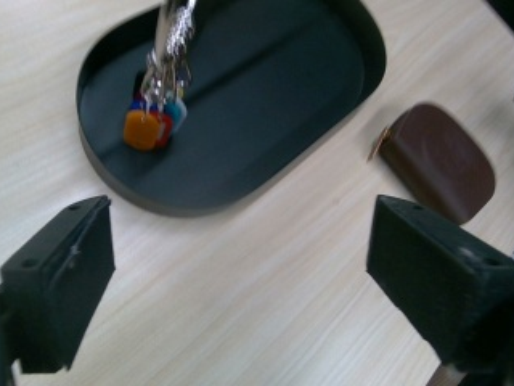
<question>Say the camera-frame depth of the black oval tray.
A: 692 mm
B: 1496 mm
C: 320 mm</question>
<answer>C: 320 mm</answer>
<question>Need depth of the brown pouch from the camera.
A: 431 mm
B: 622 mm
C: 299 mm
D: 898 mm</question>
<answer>C: 299 mm</answer>
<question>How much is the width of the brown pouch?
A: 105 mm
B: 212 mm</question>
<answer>A: 105 mm</answer>
